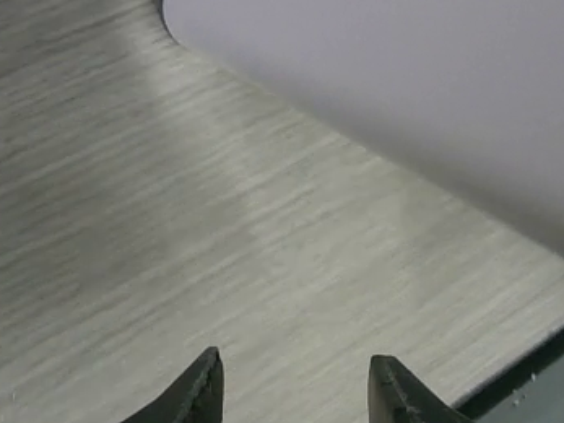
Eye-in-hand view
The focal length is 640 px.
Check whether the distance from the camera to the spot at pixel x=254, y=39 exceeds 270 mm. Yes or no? No
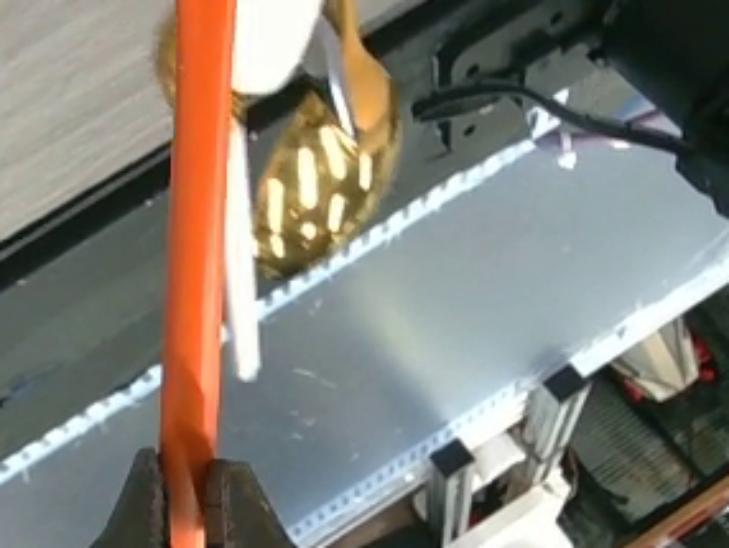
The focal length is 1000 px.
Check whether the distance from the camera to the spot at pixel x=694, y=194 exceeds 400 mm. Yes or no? Yes
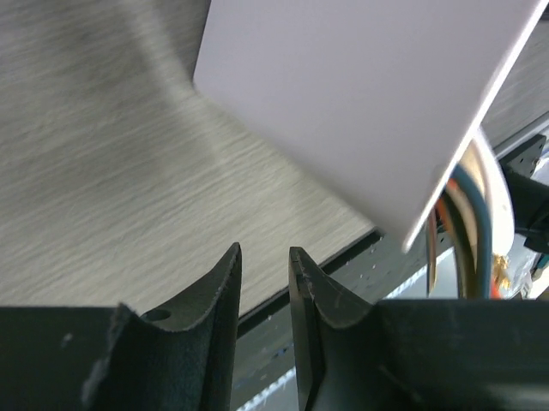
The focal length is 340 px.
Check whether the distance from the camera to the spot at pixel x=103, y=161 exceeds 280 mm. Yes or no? No
